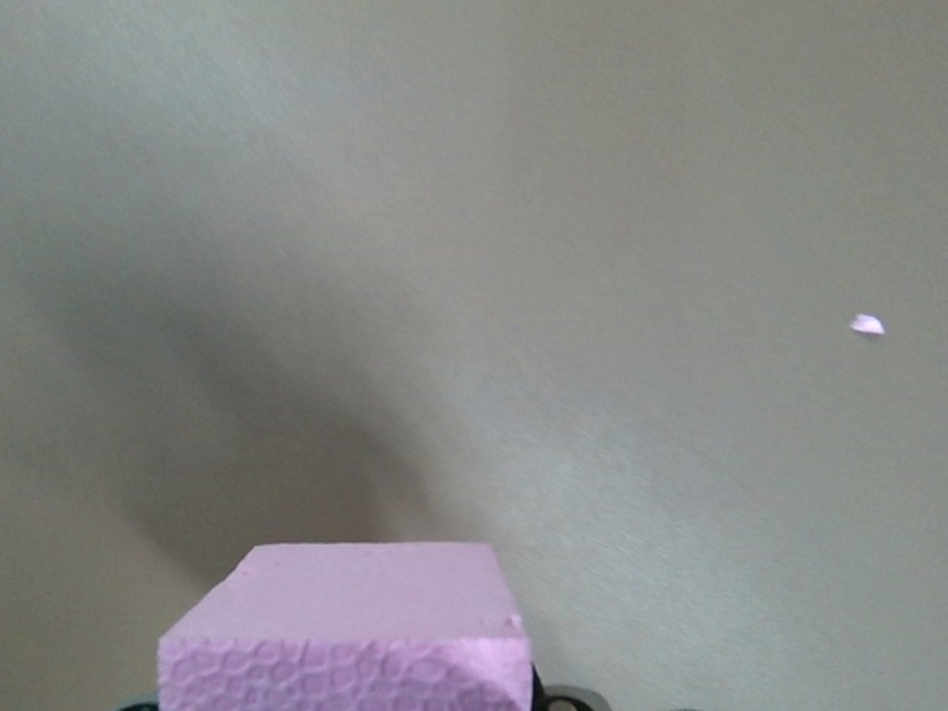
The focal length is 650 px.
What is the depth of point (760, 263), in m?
0.24
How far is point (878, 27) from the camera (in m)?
0.24
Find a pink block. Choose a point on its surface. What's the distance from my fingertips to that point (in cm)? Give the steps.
Where the fingertips would meet: at (370, 644), depth ~ 16.4 cm
Pink block: at (344, 674), depth ~ 10.4 cm
Forward = object depth - fingertip depth = 10.4 - 16.4 = -6.0 cm
Right of the fingertips ~ 0.0 cm
Down from the fingertips ~ -1.7 cm
Distance = sqrt(forward**2 + right**2 + down**2) = sqrt((-6.0)**2 + 0.0**2 + (-1.7)**2) = 6.2 cm
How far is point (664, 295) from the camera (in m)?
0.24
